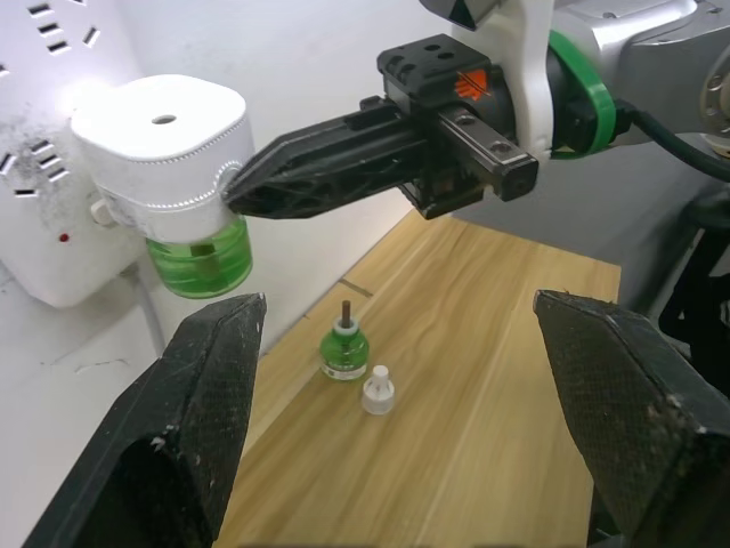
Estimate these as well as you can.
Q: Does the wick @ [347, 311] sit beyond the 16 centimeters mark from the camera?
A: Yes.
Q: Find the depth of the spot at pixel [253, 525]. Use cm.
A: 29.6 centimeters.
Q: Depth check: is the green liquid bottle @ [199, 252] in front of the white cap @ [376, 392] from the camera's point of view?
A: Yes.
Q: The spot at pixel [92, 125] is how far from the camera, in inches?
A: 6.3 inches.
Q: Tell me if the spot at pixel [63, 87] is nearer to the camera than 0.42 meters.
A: Yes.
